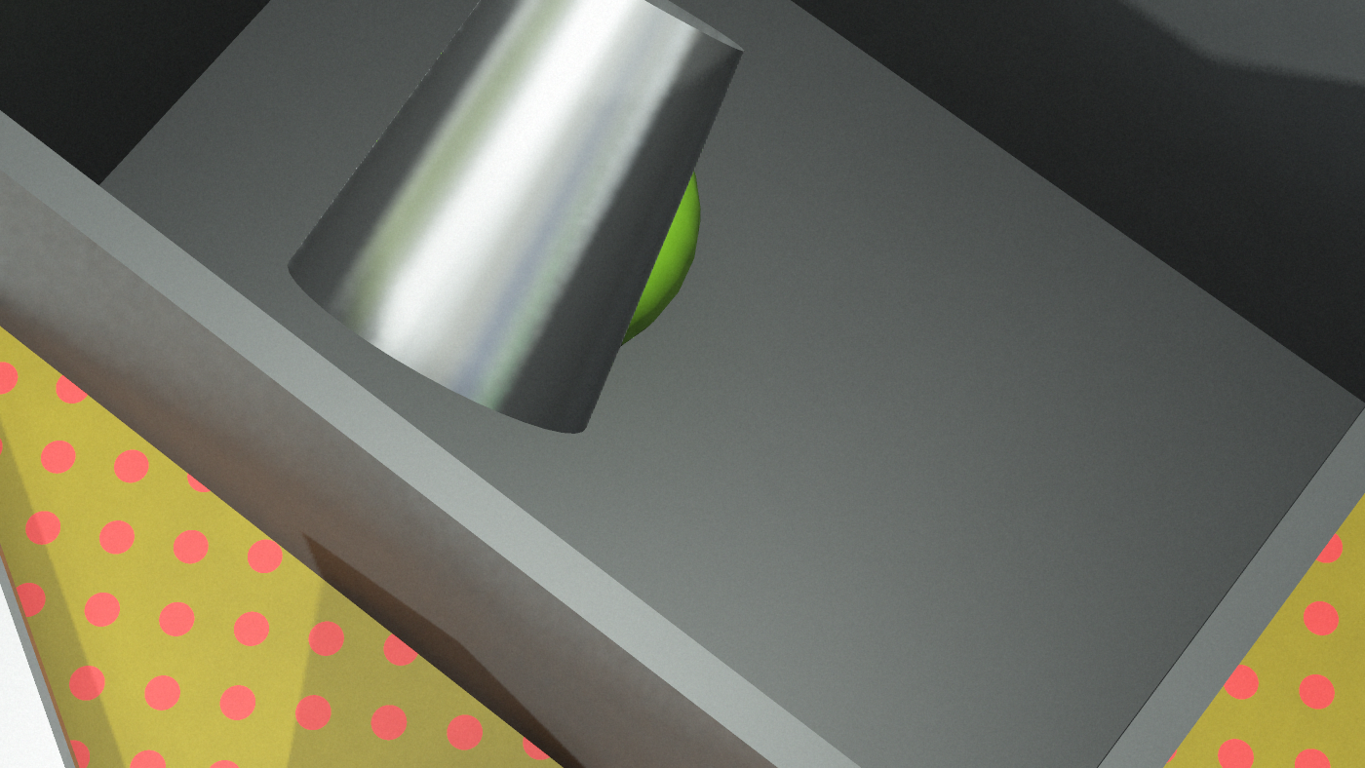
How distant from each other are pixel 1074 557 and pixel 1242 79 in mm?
132

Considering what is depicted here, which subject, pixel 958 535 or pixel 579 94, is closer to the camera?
pixel 579 94

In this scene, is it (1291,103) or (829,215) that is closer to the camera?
(1291,103)

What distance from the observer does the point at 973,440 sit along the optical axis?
0.683 metres

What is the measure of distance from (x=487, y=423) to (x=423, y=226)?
12.8 cm

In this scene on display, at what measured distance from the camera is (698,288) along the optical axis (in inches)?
27.37

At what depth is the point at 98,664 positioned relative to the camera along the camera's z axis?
66.6 cm

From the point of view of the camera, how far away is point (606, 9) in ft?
1.832

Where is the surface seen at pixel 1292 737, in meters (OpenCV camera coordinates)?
(0.144, 0.083, 0.663)

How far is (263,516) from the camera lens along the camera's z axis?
655 mm

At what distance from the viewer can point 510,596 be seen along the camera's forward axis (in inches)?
20.74

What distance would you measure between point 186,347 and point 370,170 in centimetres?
5.9

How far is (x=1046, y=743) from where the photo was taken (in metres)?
0.659

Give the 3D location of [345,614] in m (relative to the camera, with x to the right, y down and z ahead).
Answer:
(-0.081, 0.055, 0.670)

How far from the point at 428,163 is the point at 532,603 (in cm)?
10.1

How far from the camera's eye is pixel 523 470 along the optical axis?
67.9cm

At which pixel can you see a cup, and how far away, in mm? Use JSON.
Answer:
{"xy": [524, 200], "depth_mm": 560}

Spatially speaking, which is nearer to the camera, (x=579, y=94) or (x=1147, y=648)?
(x=579, y=94)
